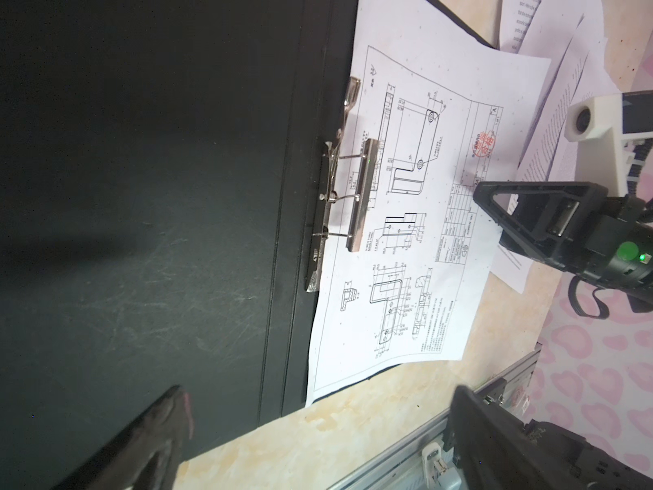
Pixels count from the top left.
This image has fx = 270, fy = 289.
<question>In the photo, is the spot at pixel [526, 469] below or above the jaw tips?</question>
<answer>In the photo, the spot at pixel [526, 469] is below the jaw tips.</answer>
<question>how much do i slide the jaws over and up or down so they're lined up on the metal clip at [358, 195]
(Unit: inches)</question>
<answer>Shift it 1.1in right and 1.4in up.</answer>
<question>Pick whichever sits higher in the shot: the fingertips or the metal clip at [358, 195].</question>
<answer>In the shot, the metal clip at [358, 195] appears higher than the fingertips.</answer>
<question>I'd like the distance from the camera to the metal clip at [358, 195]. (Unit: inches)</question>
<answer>It's 6.9in away.</answer>
